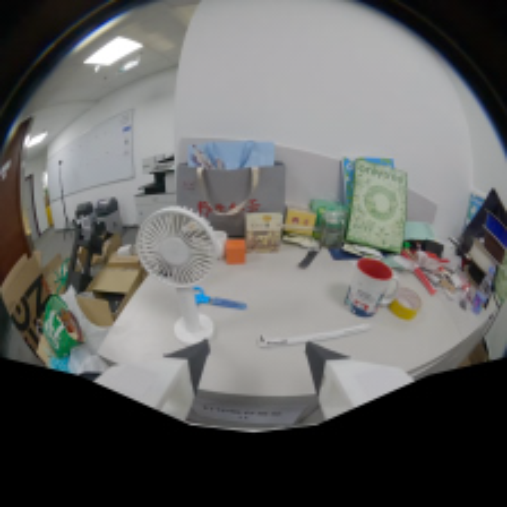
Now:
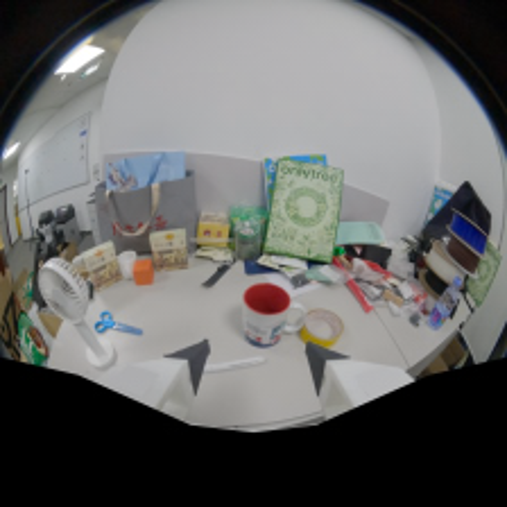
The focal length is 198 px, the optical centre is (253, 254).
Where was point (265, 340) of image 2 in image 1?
[371, 309]
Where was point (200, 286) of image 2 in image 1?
[295, 266]
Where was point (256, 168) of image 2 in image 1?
[336, 166]
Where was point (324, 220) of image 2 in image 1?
[395, 215]
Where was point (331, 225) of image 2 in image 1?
[400, 219]
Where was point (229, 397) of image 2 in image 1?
hidden
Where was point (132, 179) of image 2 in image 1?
[220, 163]
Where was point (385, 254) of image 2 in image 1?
[439, 249]
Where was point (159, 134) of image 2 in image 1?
[244, 125]
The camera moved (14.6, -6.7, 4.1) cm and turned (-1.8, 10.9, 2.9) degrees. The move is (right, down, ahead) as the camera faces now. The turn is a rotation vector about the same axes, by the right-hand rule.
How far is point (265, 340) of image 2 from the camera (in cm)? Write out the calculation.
Match in image 1: (371, 309)
Lens distortion: too large to triangulate
Estimated depth ≈ 32.7 cm
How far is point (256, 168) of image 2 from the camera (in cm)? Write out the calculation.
Match in image 1: (336, 166)
Lens distortion: too large to triangulate
Estimated depth ≈ 60.3 cm
